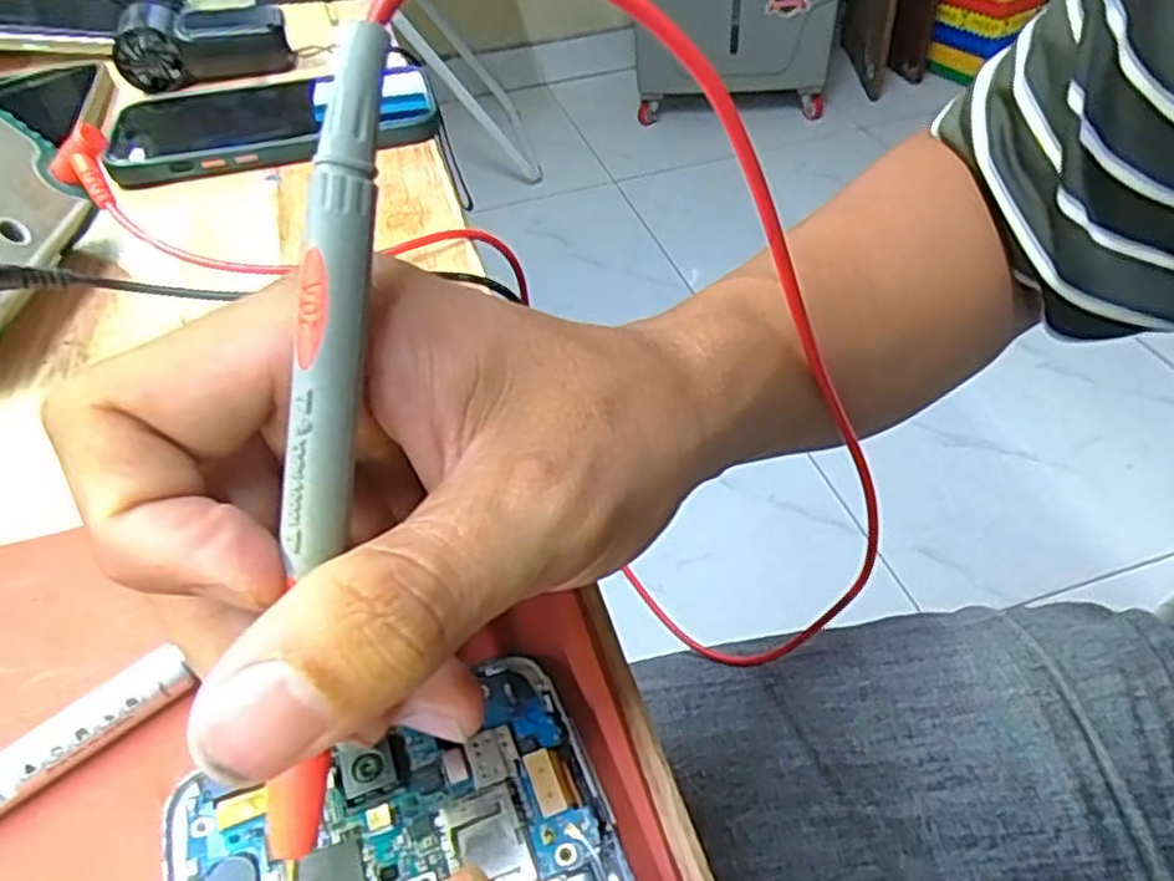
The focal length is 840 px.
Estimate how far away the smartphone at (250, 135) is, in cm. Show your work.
Edge pixels: (105, 152), (434, 97)
Physical size across the view ~ 15.9 cm
Apparent size = sqrt((434 - 105)**2 + (152 - 97)**2) = 334 px
Depth = focal length * physical size / apparent size = 840 * 15.9 / 334 = 40.0 cm
